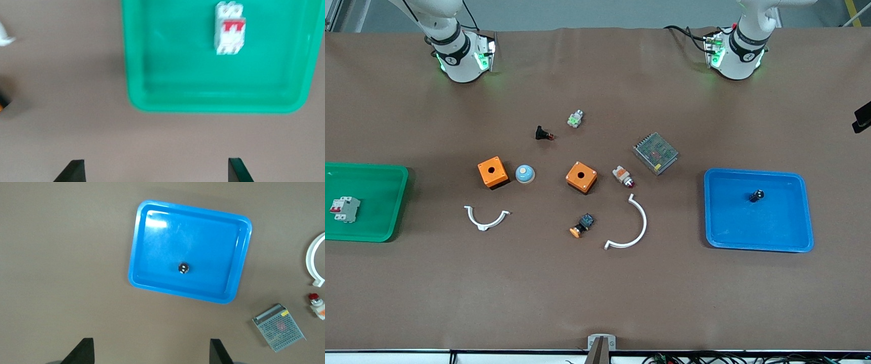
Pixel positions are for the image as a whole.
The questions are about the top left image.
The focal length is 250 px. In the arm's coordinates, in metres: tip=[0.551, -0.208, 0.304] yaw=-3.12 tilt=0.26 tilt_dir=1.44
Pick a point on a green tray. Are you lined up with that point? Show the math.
Green tray: pixel (158, 92)
Going straight down, the gripper lands at: (171, 44)
Offset right in the image ≈ -0.026 m
Offset up in the image ≈ -0.097 m
Image right, in the arm's axes = (cos(yaw), sin(yaw)) = (cos(-3.12), sin(-3.12)) = (-1.000, -0.022)
Image up, in the arm's axes = (-sin(yaw), cos(yaw)) = (0.022, -1.000)
Move = offset right × image right + offset up × image up = -0.026 × (-1.000, -0.022) + (-0.097) × (0.022, -1.000) = (0.024, 0.098) m
New position = tip + move = (0.551, -0.208) + (0.024, 0.098) = (0.575, -0.110) m
Distance to move = √(0.024² + 0.098²) = 0.101 m
Lined up (within 0.02 m)? 0.101 ≥ 0.02, so no
